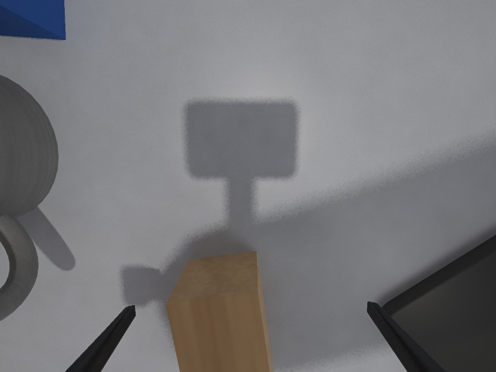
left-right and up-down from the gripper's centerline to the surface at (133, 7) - Left by 0.053 metres, up by 0.127 metres
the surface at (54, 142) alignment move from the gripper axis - Left by 0.096 metres, up by 0.066 metres
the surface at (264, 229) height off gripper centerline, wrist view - Up by 0.022 metres
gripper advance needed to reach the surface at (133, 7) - 0.036 metres
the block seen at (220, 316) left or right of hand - Left
